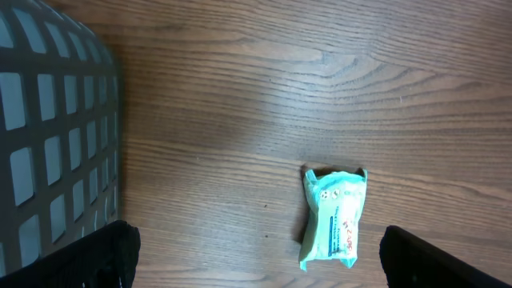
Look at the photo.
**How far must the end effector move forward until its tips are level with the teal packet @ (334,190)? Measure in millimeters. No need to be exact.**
Approx. 164 millimeters

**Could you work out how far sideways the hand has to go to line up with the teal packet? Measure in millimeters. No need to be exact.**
86 millimeters right

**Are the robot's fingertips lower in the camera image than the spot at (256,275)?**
No

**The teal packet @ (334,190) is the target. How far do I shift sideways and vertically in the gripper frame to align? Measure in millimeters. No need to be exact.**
86 millimeters right and 99 millimeters down

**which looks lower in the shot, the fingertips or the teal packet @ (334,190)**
The fingertips

